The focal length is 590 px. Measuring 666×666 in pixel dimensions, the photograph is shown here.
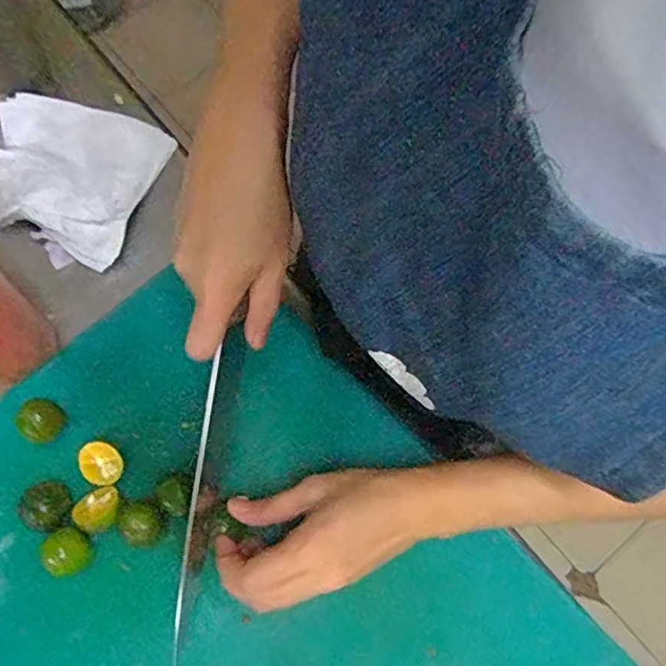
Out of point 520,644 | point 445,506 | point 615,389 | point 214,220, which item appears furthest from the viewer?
point 520,644

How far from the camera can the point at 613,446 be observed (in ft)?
0.756

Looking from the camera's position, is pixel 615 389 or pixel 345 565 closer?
pixel 615 389

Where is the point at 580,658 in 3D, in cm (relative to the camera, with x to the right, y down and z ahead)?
(14.4, 18.9, 34.4)

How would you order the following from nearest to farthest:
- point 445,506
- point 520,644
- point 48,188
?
1. point 445,506
2. point 520,644
3. point 48,188

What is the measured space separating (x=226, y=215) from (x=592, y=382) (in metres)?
0.174

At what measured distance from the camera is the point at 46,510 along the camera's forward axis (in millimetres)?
337

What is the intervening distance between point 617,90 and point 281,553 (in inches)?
9.91

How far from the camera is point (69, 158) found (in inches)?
17.46

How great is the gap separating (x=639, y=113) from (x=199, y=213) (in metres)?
0.189

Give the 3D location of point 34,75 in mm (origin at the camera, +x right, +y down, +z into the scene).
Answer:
(-230, -198, 452)

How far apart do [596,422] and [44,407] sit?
0.312 meters

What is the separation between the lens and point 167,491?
35.1 cm

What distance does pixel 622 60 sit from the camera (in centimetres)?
16.3

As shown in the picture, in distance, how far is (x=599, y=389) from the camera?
21.7 centimetres

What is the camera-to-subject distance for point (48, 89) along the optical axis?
46.5 centimetres

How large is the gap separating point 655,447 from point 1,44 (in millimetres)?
482

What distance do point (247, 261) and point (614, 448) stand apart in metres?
0.178

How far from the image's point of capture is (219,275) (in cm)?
28.6

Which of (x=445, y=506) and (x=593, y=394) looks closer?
(x=593, y=394)

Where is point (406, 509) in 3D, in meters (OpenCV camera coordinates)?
(0.039, 0.096, 0.318)

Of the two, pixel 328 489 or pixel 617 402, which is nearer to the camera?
pixel 617 402

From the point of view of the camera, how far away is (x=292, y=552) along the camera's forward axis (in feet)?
1.001
